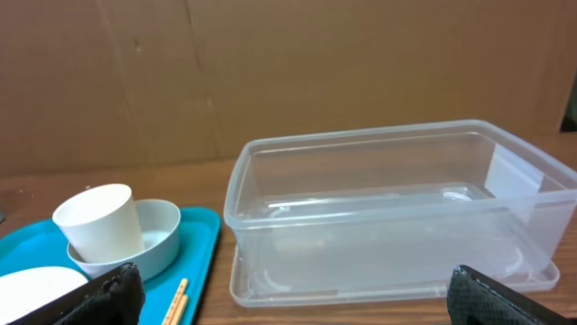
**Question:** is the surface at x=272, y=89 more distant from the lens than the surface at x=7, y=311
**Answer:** yes

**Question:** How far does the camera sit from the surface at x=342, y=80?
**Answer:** I'd say 579 mm.

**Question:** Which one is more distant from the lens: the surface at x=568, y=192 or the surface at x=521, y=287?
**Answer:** The surface at x=521, y=287 is more distant.

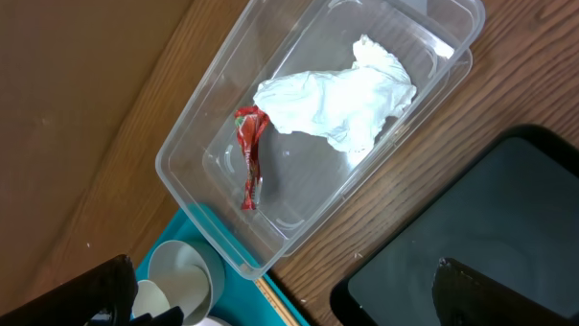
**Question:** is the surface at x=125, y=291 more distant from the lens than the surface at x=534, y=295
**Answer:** no

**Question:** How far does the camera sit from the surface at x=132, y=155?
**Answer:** I'd say 534 mm.

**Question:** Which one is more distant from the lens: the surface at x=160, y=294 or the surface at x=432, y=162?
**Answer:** The surface at x=160, y=294 is more distant.

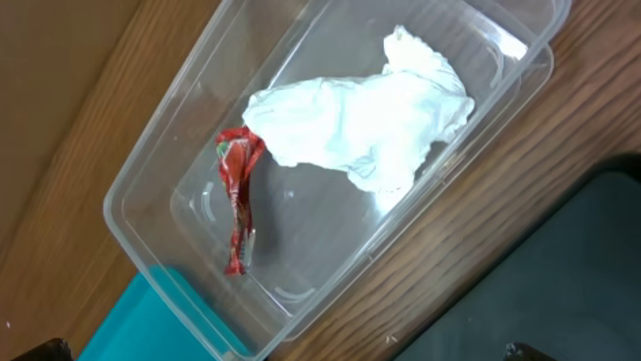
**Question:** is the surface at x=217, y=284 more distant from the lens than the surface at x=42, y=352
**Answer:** yes

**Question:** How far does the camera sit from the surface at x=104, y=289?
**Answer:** I'd say 495 mm.

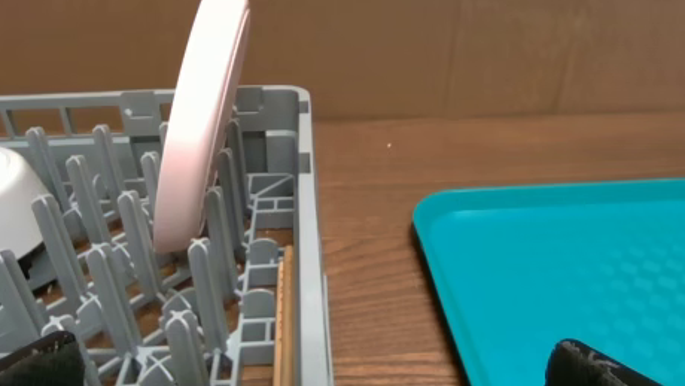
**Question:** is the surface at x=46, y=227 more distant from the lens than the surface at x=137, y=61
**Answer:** no

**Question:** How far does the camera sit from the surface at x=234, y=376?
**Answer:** I'd say 259 mm.

